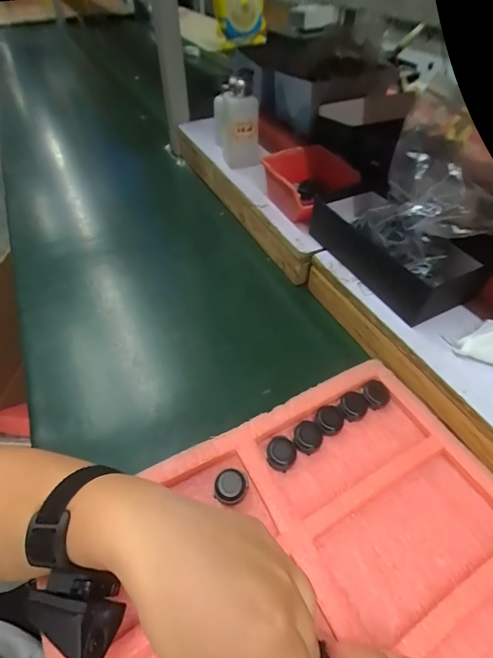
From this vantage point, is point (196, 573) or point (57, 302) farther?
point (57, 302)

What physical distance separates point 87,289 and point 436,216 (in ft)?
1.48

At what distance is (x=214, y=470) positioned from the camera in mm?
324

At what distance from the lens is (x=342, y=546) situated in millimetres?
284

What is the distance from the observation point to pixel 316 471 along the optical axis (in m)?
0.33

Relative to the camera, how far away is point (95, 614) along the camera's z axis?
20.2cm

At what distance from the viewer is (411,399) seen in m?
0.36

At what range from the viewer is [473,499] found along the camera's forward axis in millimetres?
305

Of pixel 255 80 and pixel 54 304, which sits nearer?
pixel 54 304

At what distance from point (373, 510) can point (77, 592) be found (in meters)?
0.24

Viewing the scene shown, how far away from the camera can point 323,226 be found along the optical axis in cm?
45.3

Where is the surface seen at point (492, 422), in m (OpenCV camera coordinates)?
(0.221, 0.084, 0.302)

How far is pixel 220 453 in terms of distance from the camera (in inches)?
12.58

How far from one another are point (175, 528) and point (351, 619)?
165 millimetres

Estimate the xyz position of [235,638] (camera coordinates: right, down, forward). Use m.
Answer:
(-0.005, 0.151, 0.164)

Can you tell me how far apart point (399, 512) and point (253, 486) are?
132 mm

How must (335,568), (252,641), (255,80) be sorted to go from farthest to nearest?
(255,80)
(335,568)
(252,641)

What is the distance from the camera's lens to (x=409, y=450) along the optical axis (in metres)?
0.32

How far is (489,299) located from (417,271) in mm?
94

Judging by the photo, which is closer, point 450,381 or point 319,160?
point 450,381

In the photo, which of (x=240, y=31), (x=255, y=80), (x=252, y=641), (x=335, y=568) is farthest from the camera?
(x=240, y=31)

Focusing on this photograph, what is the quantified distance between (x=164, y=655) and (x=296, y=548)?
12.9 centimetres

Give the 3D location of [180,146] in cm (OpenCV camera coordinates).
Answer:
(-14.0, -38.5, 70.9)
